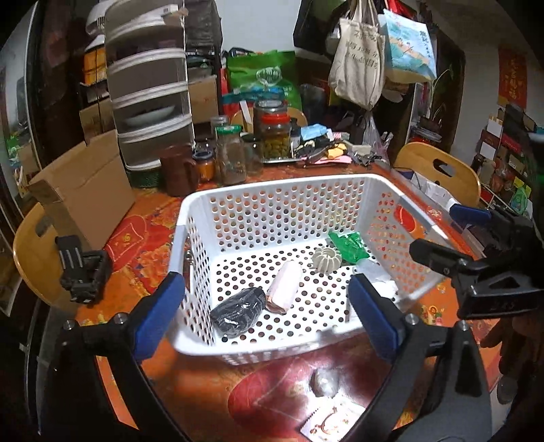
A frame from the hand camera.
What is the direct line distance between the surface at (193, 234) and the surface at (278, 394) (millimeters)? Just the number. 252
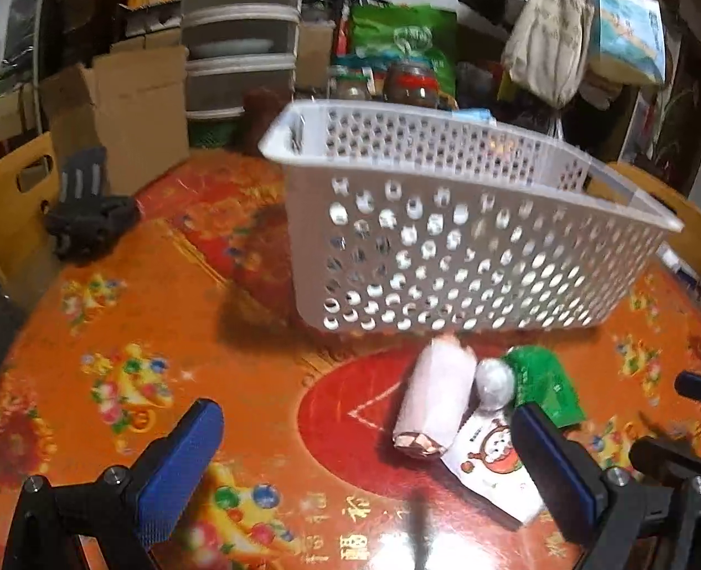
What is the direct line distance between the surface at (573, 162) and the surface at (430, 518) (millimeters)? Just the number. 413
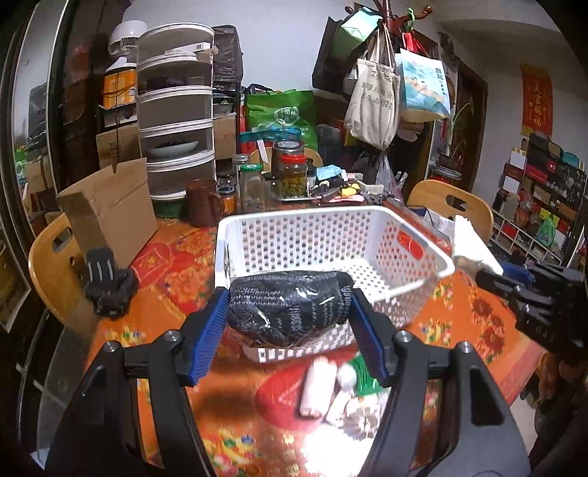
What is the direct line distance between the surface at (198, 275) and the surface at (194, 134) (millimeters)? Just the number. 472
